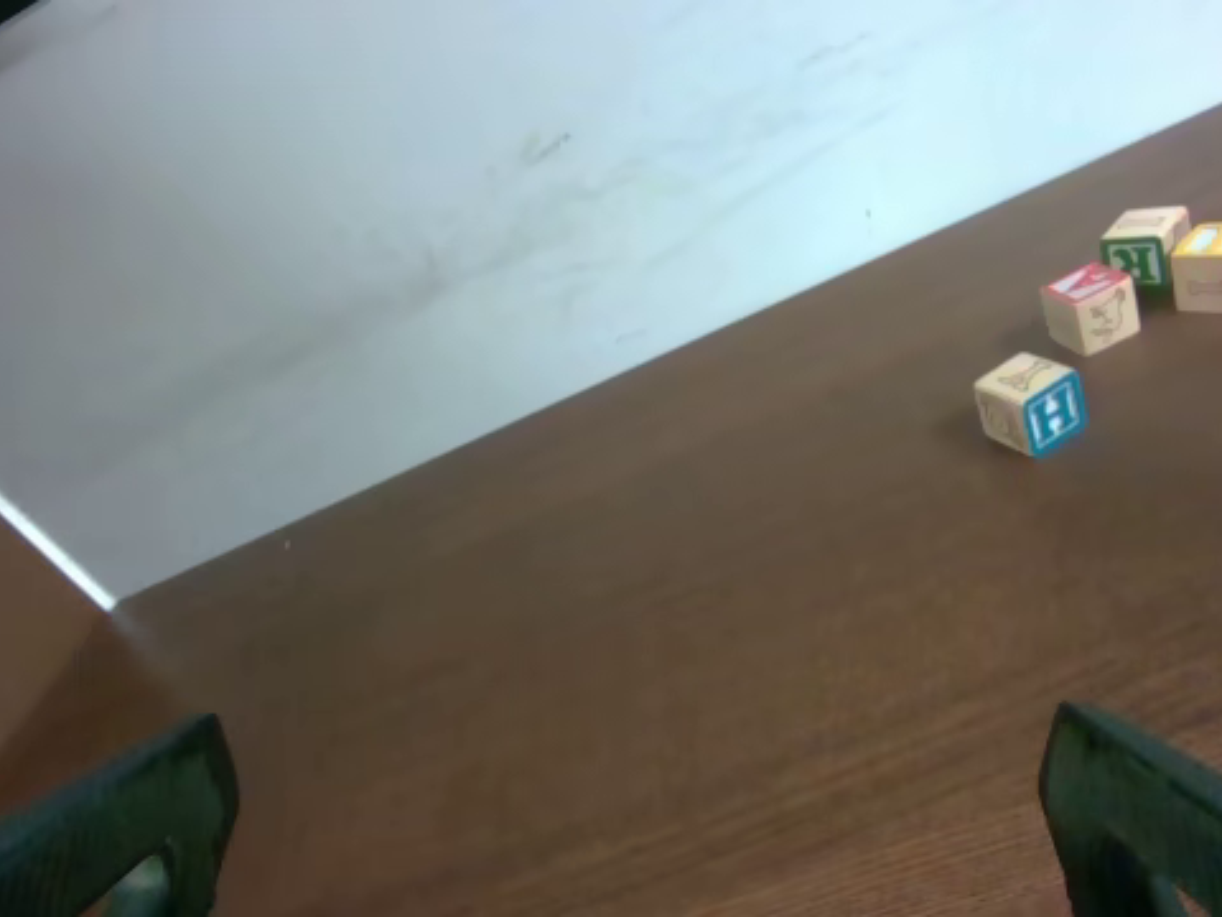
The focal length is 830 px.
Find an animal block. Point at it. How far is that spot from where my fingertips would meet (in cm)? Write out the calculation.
Where the fingertips would meet: pixel (636, 753), depth ≈ 9.5 cm
Animal block: pixel (1090, 306), depth ≈ 38.6 cm
Forward = object depth - fingertip depth = 38.6 - 9.5 = 29.1 cm
Right of the fingertips ≈ 21.0 cm
Down from the fingertips ≈ -10.6 cm
Distance = √(forward² + right² + down²) = √(29.1² + 21.0² + (-10.6)²) = 37.4 cm
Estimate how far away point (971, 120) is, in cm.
55.5
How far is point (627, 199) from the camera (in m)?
0.567
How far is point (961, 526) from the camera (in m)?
0.345
